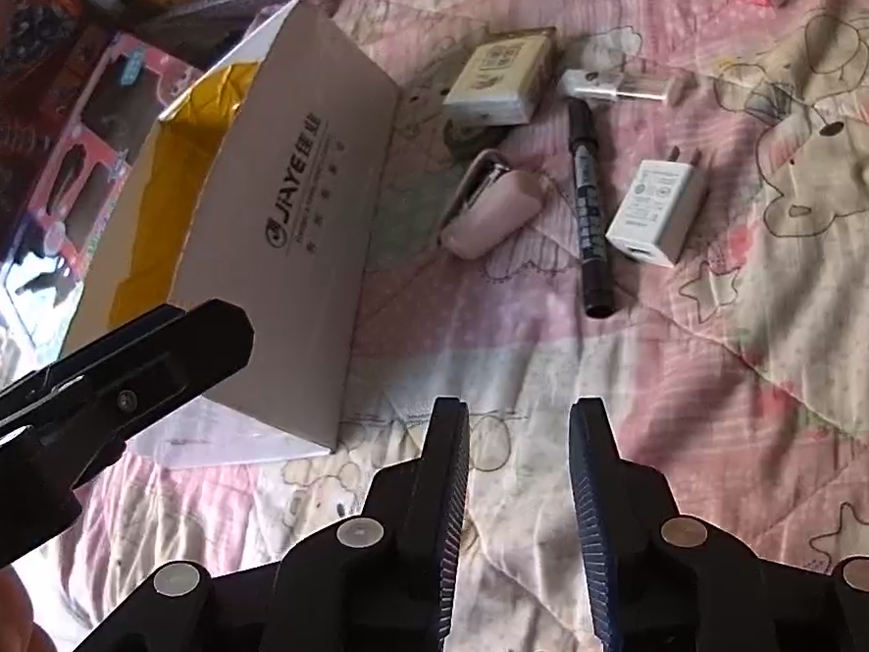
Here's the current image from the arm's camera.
1. How much is the width of the white adapter? (in cm) Number only.
3.2
2. The white adapter or the black marker, farther from camera?
black marker
3. What length does the white adapter have? (in cm) Number only.
4.7
